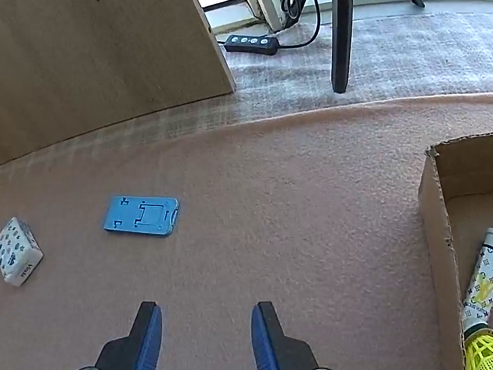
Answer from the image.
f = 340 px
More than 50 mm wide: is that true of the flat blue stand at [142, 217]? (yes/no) No.
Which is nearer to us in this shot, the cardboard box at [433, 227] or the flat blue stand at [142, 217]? The cardboard box.
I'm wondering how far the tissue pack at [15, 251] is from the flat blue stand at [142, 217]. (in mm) Approx. 165 mm.
